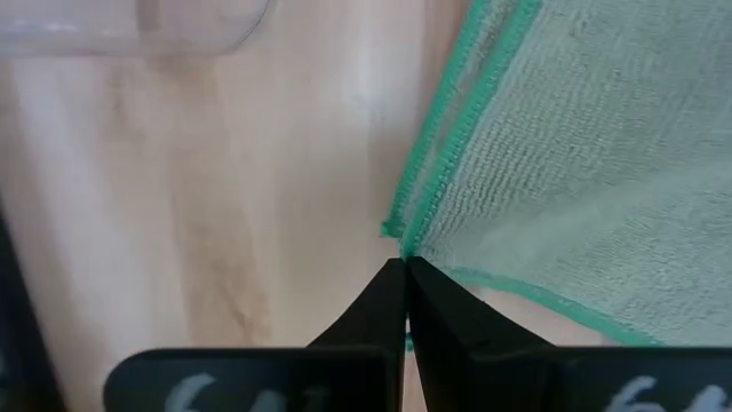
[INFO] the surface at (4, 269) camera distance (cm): 18
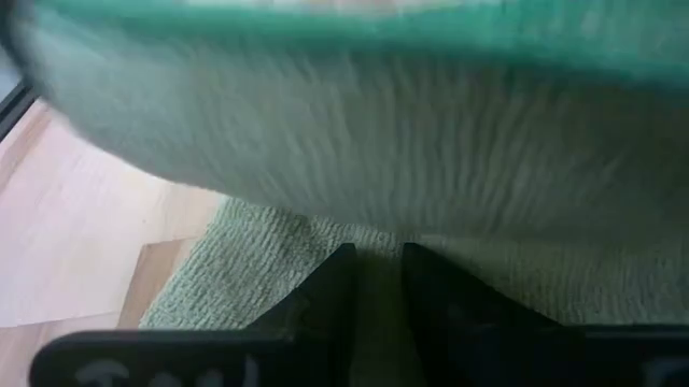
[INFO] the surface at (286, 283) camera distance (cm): 11
